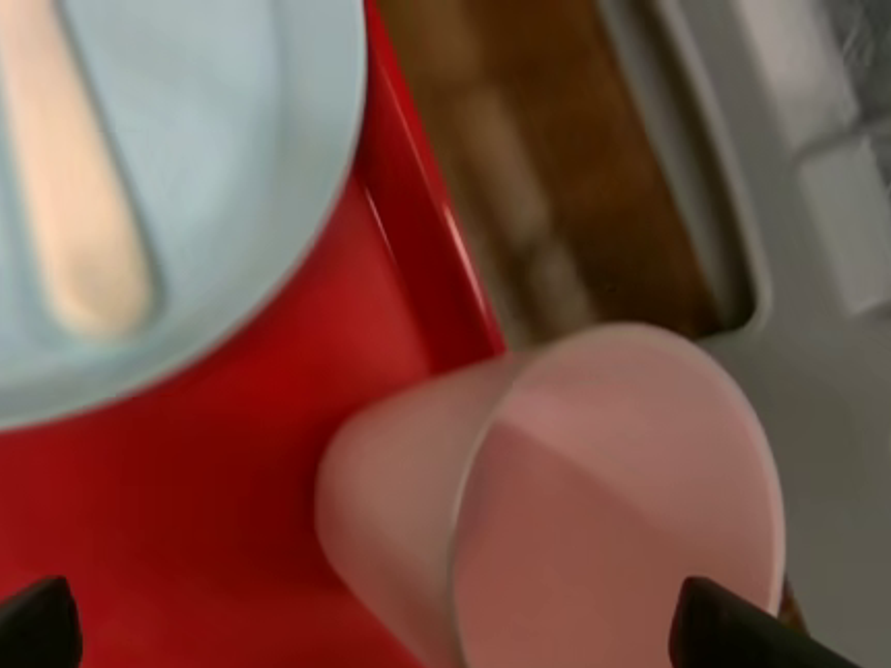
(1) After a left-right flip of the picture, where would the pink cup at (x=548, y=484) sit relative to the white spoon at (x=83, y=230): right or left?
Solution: Left
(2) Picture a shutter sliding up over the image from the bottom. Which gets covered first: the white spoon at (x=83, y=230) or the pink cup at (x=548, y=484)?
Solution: The pink cup
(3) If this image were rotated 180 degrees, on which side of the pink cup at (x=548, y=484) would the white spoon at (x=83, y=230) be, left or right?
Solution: Right
